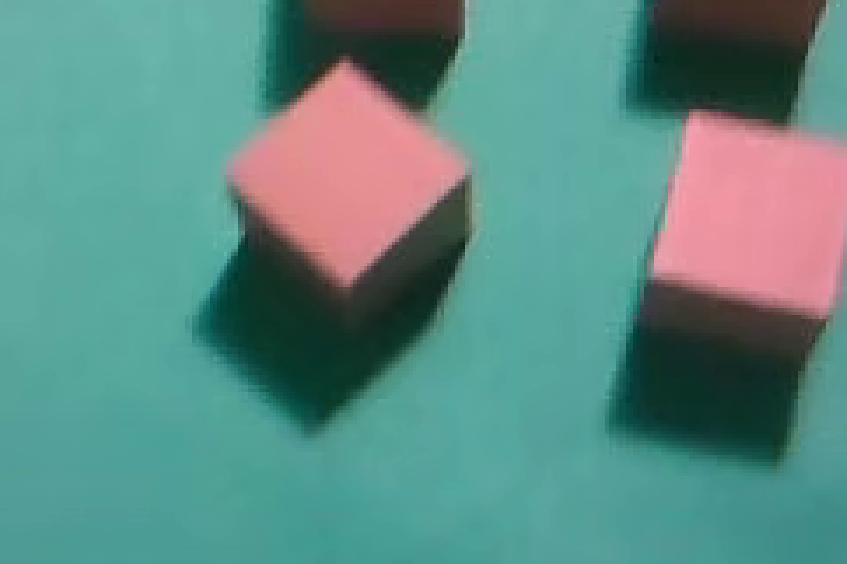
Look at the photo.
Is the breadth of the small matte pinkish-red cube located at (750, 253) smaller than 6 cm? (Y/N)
Y
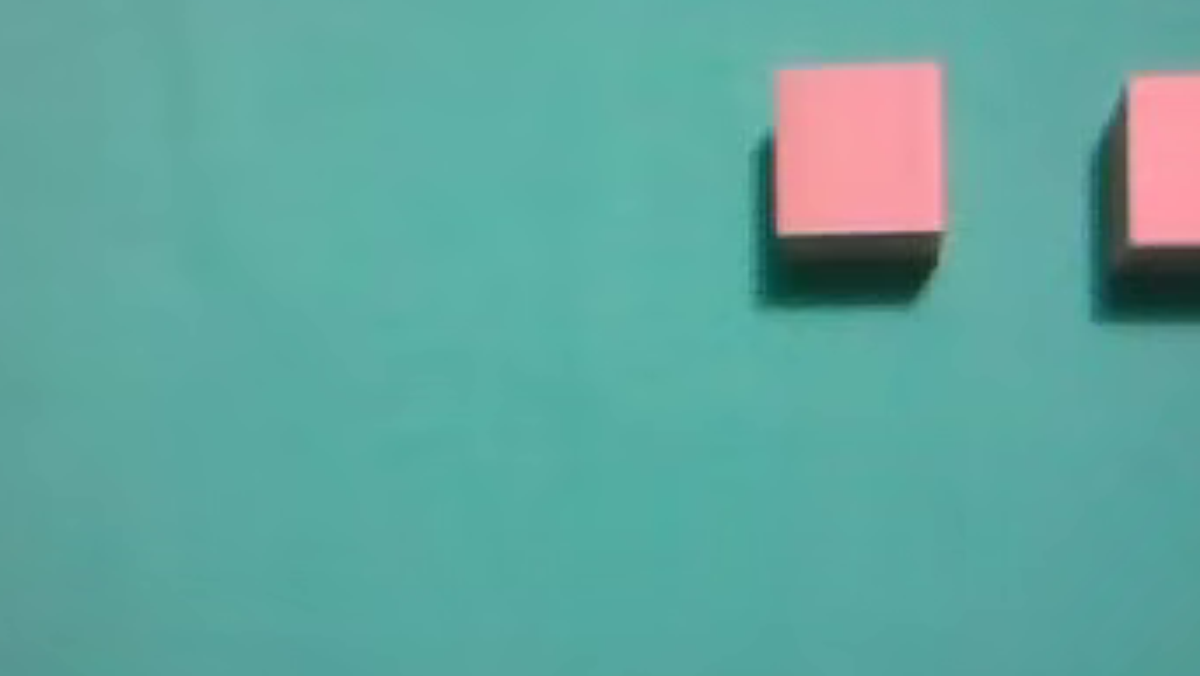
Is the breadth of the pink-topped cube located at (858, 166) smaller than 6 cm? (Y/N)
Y
